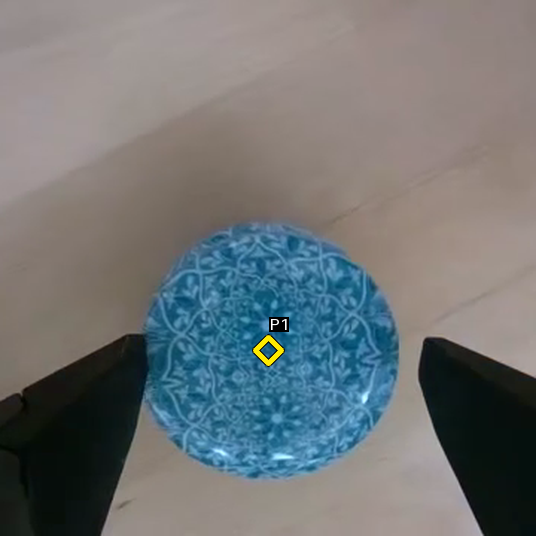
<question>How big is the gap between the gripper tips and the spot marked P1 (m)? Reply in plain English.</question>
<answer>Measured at the fingertips, my distance to the spot marked P1 is 0.005 metres.</answer>
